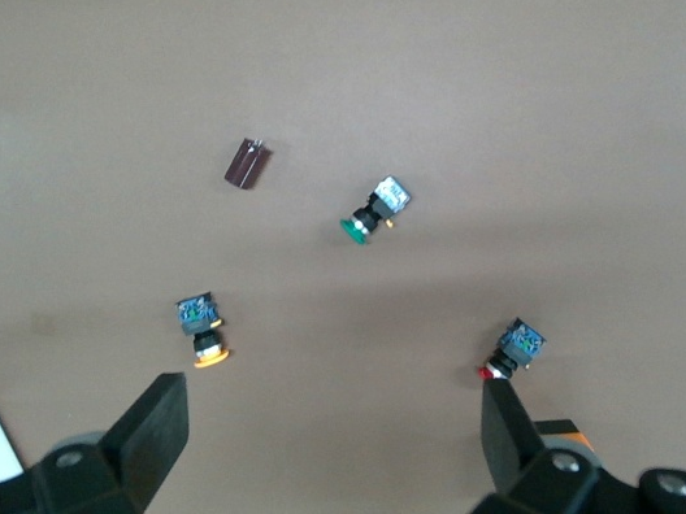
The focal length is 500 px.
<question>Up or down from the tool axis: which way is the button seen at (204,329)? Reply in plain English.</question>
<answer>For pointing at the button seen at (204,329), the required vertical shift in the end effector's frame is down.</answer>
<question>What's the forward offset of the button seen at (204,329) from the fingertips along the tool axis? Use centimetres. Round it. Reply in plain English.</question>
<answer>38 centimeters from the fingertips.</answer>
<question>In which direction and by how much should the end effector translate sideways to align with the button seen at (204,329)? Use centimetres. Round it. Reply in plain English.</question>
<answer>17 centimeters left to line up with the button seen at (204,329).</answer>
